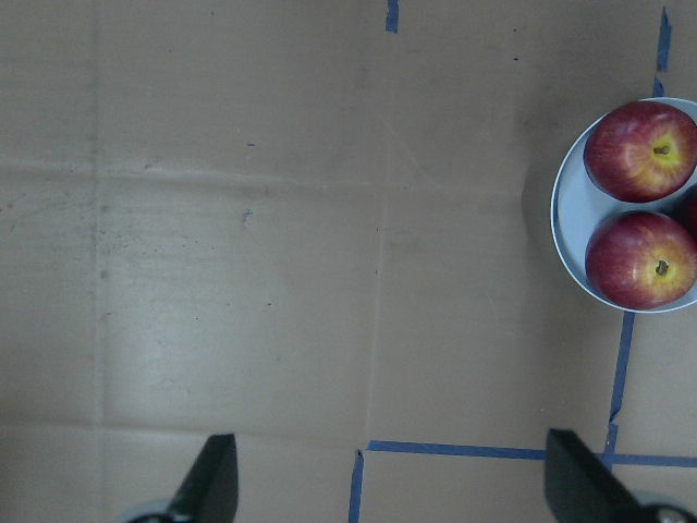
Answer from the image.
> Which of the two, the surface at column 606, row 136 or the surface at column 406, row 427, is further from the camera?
The surface at column 406, row 427.
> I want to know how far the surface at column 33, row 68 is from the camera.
About 42.8cm.
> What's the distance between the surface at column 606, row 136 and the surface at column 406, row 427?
About 30.3cm.
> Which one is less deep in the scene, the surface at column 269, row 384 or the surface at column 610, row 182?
The surface at column 610, row 182.
